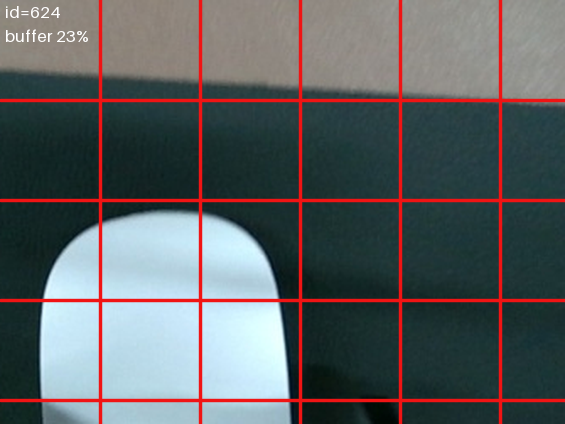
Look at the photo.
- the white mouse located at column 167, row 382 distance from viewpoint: 0.160 metres.
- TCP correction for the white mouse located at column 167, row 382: Left: 0.003 metres, then up: 0.010 metres.
